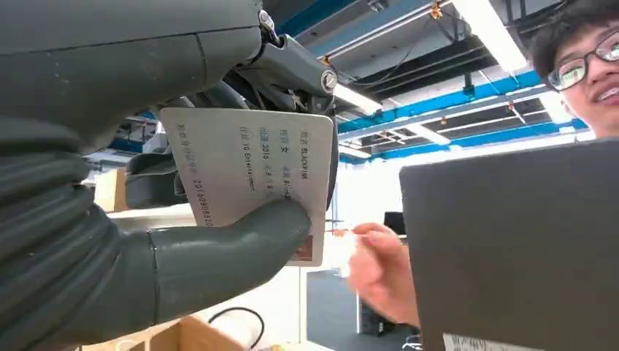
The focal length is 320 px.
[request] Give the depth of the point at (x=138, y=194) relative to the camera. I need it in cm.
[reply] 64.9cm
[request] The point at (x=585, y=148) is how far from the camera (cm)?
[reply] 12.6cm
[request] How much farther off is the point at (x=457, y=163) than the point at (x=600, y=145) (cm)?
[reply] 3.3cm
